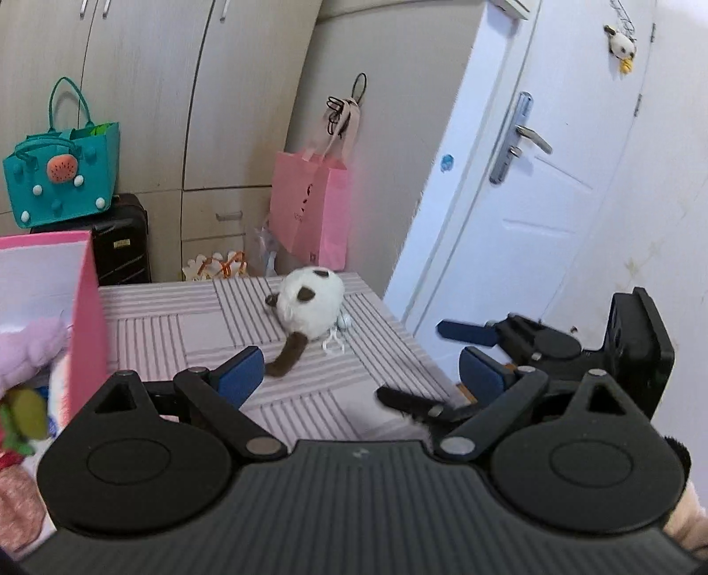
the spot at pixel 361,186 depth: 29.9 in
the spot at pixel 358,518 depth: 1.5 in
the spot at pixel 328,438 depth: 10.2 in
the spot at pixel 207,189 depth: 38.5 in
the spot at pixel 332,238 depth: 30.8 in
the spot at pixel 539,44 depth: 19.5 in
